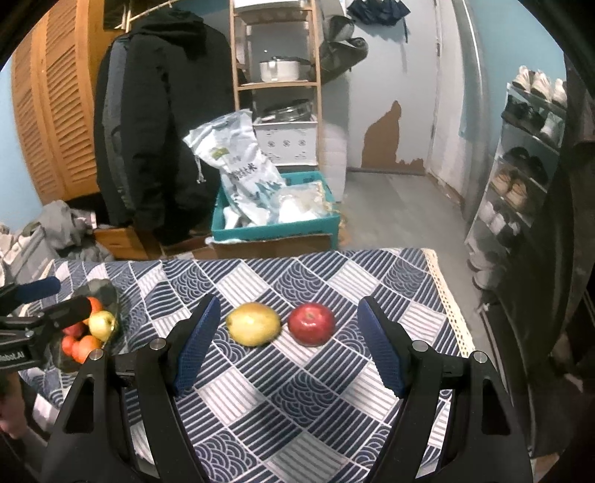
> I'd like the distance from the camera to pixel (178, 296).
40.2 cm
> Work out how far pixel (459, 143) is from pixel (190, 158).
166.6 cm
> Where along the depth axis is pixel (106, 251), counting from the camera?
90.5 cm
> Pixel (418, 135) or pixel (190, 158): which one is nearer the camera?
Pixel (190, 158)
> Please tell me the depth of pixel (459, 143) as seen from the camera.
117.2 cm
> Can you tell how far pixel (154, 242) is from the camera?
97.2 cm
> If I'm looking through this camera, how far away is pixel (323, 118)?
98.9 cm
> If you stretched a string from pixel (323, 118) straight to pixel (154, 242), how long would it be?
100.8 cm
